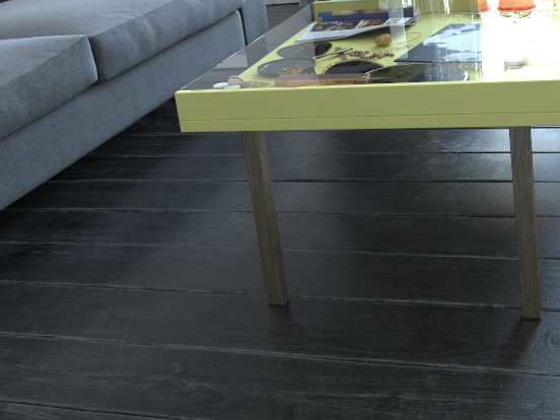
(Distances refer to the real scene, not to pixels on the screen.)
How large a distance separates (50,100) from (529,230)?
115 centimetres

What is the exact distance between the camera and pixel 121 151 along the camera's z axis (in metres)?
2.47

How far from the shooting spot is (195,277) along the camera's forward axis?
1.69 meters

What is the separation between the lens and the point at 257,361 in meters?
1.40

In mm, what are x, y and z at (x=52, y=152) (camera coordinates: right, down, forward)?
(-526, -133, 2081)

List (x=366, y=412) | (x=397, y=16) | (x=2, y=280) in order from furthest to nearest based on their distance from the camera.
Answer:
(x=397, y=16) → (x=2, y=280) → (x=366, y=412)

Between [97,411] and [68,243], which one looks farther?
[68,243]

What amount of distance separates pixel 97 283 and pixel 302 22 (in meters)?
7.90

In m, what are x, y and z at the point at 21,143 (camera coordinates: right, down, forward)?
(-0.57, -0.15, 1.98)

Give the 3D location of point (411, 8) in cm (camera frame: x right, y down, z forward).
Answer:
(120, -183, 799)

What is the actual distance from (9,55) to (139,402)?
995 millimetres

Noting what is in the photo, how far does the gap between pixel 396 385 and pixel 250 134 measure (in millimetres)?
443

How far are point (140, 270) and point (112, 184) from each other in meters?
0.54

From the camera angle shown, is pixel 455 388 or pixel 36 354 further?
pixel 36 354

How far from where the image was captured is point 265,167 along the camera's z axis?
1461 millimetres

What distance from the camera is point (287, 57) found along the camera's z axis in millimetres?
9008

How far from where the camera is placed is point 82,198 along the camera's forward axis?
2172 mm

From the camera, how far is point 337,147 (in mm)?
2250

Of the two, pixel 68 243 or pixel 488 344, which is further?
pixel 68 243

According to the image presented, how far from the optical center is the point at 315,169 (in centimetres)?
212

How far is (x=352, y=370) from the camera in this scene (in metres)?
1.34

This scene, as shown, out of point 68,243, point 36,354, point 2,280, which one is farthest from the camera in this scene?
point 68,243

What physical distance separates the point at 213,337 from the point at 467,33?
7.09m
